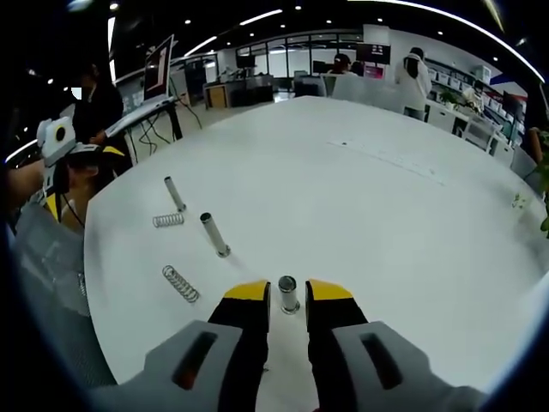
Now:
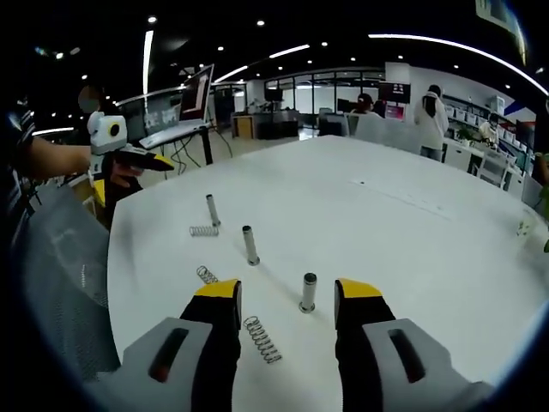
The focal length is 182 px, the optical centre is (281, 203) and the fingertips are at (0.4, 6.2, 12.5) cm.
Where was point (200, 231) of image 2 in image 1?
[164, 220]
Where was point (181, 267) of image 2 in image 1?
[148, 268]
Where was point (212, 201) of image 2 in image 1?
[171, 184]
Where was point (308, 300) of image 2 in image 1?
[290, 302]
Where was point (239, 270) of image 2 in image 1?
[209, 264]
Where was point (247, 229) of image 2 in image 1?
[207, 218]
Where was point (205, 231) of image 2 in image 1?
[169, 220]
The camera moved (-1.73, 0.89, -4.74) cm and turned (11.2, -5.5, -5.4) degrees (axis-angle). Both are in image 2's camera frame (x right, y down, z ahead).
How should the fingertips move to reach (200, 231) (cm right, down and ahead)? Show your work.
In image 1: (164, 220)
Lens distortion: too large to triangulate
Depth ≈ 28.8 cm
Right of the camera ≈ -14.0 cm
Down from the camera ≈ 4.8 cm
Offset = (right, down, depth) − fingertips = (-14.0, 4.8, 28.8) − (0.4, 6.2, 12.5) = (-14.4, -1.4, 16.3) cm
Between the fingers? no
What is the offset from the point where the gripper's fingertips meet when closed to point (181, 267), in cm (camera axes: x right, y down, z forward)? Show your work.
In image 1: (148, 268)
Lens distortion: significant, but it mostly cancels in the depth
Without the rotation = (148, 268) rotated by (-11.2, 5.5, 5.4) degrees = (156, 293)
Parallax in y = 293 − 267 = 26 px
Pixels from centre = 293 − 203 = 90 px
Depth = (focal length × move down − pixels from centre × move ahead) ÷ parallax = (182 × 0.89 − 90 × (-4.74)) ÷ 26 = (161.98 − (-426.6)) ÷ 26 = 588.58 ÷ 26 = 22.6 cm
Right of the camera ≈ -14.7 cm
Down from the camera ≈ 9.4 cm
Offset = (right, down, depth) − fingertips = (-14.7, 9.4, 22.6) − (0.4, 6.2, 12.5) = (-15.1, 3.2, 10.1) cm
Between the fingers? no
